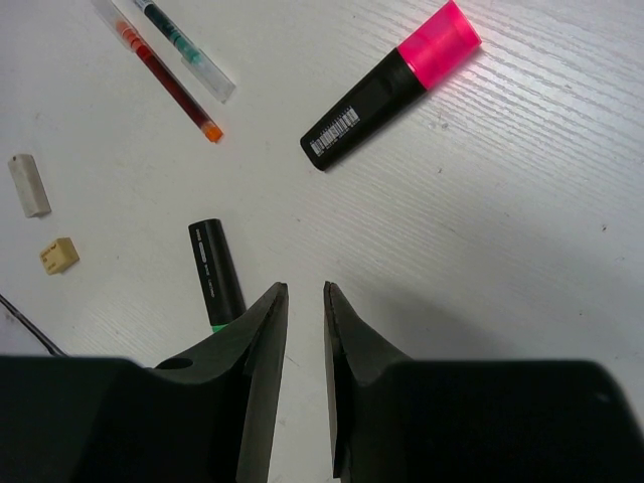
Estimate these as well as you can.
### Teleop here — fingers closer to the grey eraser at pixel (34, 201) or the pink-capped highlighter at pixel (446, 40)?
the pink-capped highlighter

